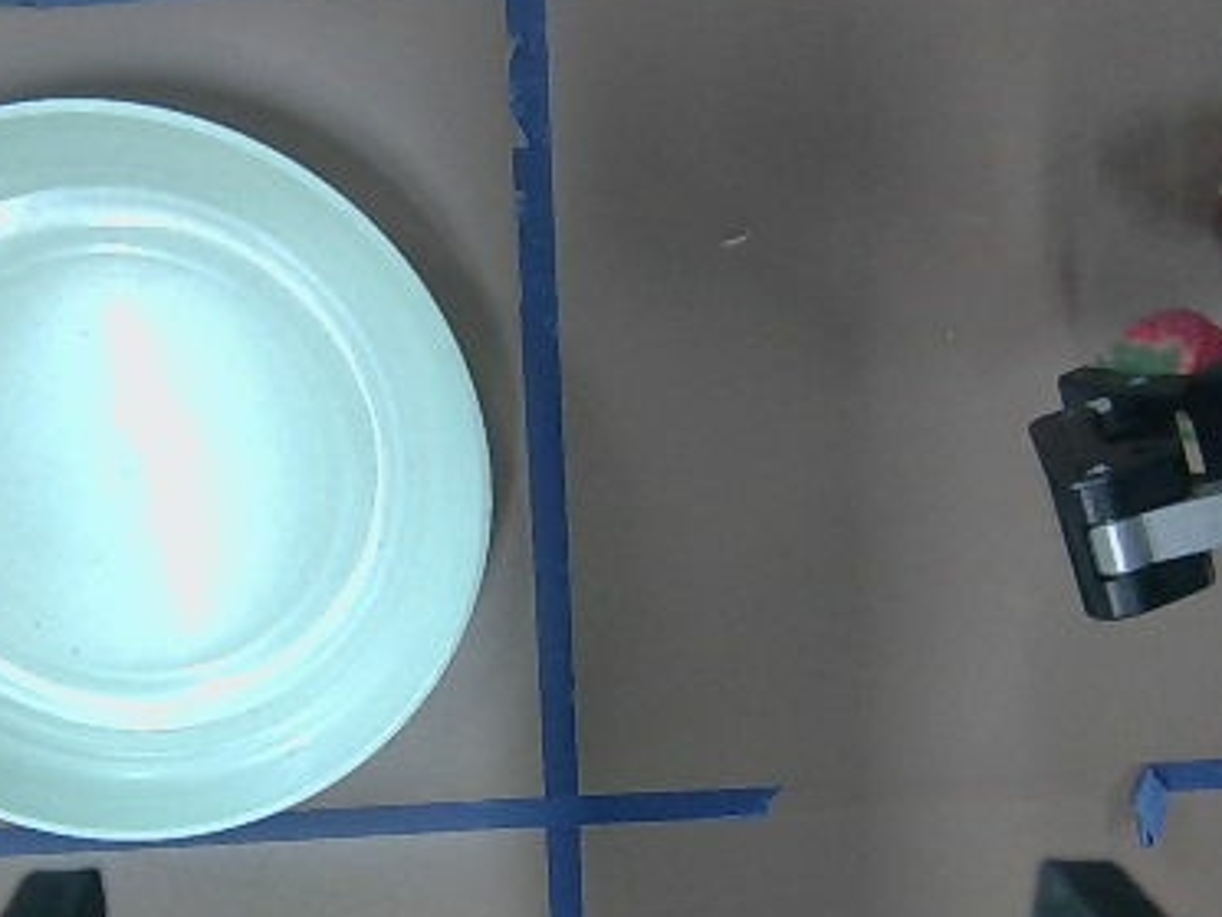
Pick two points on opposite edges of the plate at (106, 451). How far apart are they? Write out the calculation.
True size: about 19.5 cm
Edge pixels: (105, 103), (105, 836)
Size in pixels = 836 - 103 = 733 px
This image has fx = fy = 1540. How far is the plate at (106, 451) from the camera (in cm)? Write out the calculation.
Depth = focal length * true size / size in pixels = 1540 * 19.5 / 733 = 41.0 cm
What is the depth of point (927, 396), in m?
0.404
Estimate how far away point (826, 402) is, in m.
0.406
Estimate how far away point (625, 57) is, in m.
0.377
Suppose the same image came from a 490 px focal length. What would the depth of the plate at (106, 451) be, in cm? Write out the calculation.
Depth = focal length * true size / size in pixels = 490 * 19.5 / 733 = 13.0 cm
